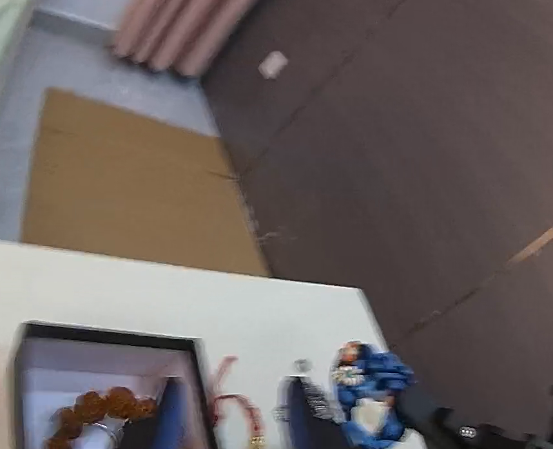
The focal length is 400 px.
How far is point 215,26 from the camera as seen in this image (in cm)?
148.6

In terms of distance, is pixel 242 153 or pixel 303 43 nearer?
pixel 303 43

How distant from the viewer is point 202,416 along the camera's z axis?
0.660 feet

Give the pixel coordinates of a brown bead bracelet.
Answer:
(93, 408)

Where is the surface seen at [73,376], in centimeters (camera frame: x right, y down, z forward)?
(-12.6, 9.2, 21.0)

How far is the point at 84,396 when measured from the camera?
0.178m

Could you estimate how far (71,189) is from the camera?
2.940ft

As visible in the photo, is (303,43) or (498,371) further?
(303,43)

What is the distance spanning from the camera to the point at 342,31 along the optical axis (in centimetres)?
114.7

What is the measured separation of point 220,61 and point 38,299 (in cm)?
163.0

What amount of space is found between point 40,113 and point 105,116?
0.226 meters

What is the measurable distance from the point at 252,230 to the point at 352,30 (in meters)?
0.718

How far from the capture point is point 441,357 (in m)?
0.737

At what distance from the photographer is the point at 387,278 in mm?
880

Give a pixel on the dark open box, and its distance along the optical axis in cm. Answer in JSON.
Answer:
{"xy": [105, 335], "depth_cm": 19.3}

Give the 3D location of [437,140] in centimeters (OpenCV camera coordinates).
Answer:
(37.3, -20.4, 85.6)

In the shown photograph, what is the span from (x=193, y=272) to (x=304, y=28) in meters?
1.207

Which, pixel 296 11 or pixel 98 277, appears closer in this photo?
pixel 98 277

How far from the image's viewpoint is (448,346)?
734mm
